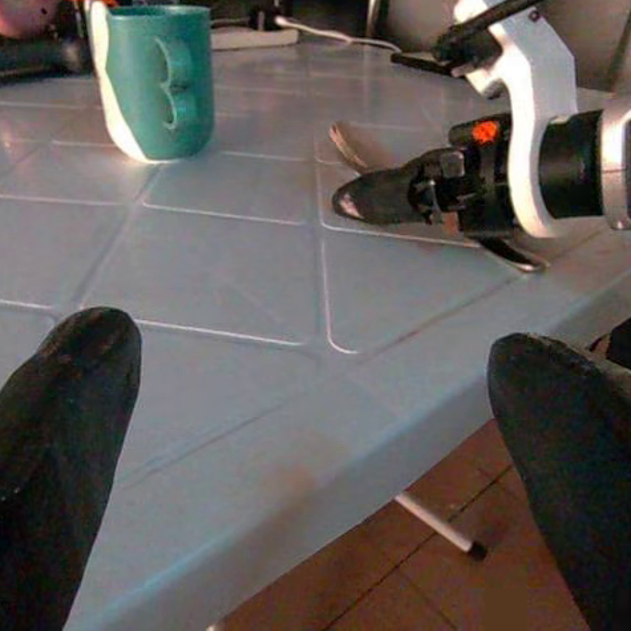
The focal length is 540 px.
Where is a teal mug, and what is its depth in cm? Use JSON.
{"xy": [149, 49], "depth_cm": 31.8}
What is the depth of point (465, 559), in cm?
88.4
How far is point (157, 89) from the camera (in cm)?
33.3
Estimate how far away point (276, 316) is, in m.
0.224
